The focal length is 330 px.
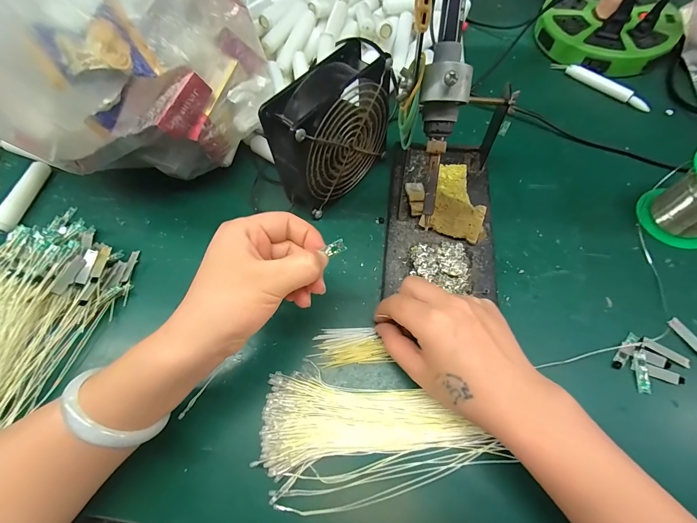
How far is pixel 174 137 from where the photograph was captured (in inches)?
11.33

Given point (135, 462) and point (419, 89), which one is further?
point (135, 462)

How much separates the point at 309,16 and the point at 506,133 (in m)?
0.263

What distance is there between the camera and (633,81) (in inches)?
15.62

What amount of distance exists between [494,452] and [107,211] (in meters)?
0.432

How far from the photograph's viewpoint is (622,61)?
0.378 m

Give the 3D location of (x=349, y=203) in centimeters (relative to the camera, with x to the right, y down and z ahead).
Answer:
(0.1, -6.2, 35.4)

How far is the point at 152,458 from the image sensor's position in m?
0.247

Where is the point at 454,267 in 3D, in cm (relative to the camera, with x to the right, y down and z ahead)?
(9.6, 0.5, 29.9)

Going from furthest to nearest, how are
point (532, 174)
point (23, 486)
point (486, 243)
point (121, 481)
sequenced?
point (532, 174), point (486, 243), point (121, 481), point (23, 486)

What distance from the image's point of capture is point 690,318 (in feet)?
0.925

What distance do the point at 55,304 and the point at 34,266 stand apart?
0.036 meters

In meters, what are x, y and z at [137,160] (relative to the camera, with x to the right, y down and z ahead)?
(-0.208, -0.099, 0.325)

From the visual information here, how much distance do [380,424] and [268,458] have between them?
8.5cm

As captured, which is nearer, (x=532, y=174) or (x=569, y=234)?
(x=569, y=234)

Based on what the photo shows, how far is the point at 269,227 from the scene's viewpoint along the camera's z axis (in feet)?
0.724

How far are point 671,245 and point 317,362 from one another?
347 mm

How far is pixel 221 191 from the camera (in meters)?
0.361

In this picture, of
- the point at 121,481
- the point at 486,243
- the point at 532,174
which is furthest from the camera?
the point at 532,174

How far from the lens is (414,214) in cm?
32.2

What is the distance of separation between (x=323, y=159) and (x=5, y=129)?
227 mm

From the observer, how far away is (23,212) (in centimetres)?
35.9

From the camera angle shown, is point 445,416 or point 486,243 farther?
point 486,243
